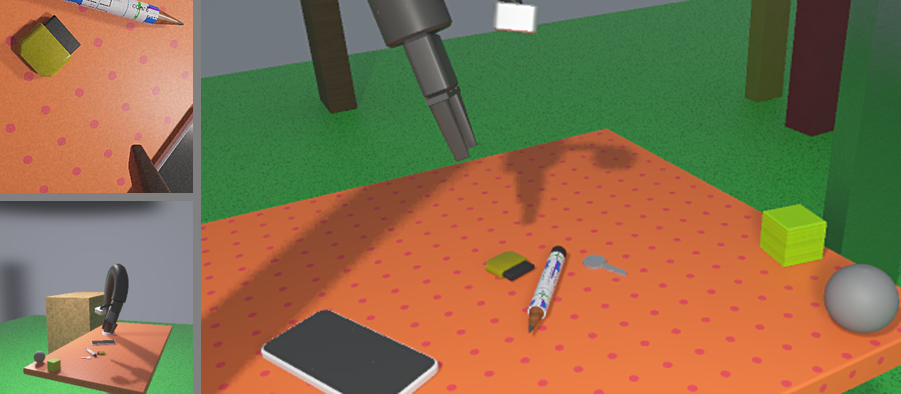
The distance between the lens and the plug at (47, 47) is 212 millimeters.
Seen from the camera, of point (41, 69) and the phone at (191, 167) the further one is the phone at (191, 167).
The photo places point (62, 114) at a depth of 241 millimeters.
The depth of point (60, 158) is 251 millimeters.
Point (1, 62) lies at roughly 215 millimeters from the camera.
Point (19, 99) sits 227 millimeters from the camera.
